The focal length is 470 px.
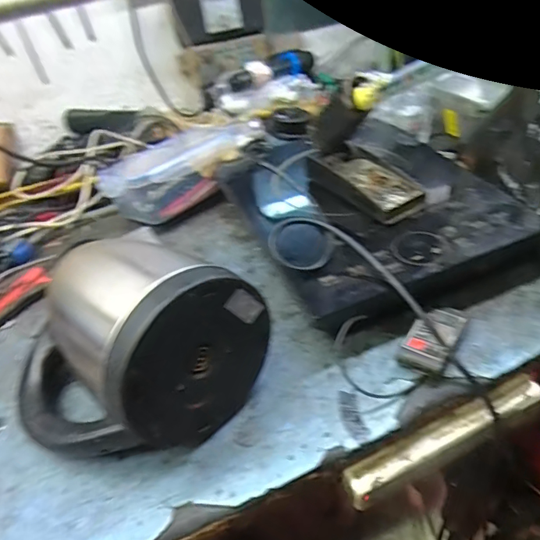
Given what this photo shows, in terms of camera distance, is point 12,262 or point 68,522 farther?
point 12,262

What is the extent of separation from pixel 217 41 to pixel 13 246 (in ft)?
1.707

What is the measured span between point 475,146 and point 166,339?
20.81 inches

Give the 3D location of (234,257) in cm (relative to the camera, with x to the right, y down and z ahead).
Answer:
(-4.9, -1.7, 64.8)

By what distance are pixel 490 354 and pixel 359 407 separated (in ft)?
0.482

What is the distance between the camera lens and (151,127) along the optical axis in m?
0.909

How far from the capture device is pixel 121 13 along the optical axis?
34.36 inches

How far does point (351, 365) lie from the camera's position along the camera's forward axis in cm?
47.5

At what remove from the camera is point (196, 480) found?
40.6 centimetres

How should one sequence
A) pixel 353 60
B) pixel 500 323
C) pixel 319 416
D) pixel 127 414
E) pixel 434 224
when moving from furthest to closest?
pixel 353 60
pixel 434 224
pixel 500 323
pixel 319 416
pixel 127 414

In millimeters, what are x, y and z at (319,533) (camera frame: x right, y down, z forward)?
(92, 486, 850)

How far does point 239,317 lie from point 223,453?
0.407 ft

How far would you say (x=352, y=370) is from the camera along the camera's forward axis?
18.41 inches

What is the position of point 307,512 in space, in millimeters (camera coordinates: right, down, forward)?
(70, 449, 856)

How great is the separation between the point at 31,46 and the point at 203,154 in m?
0.388

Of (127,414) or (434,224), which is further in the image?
(434,224)

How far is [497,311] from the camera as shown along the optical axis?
1.646ft

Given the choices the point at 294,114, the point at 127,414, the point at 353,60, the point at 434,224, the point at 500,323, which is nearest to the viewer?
the point at 127,414

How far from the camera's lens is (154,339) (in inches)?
13.87

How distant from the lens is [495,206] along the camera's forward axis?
55.8cm

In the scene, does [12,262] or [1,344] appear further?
[12,262]

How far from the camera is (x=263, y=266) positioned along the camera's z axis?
629 mm

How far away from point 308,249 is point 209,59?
0.551 m
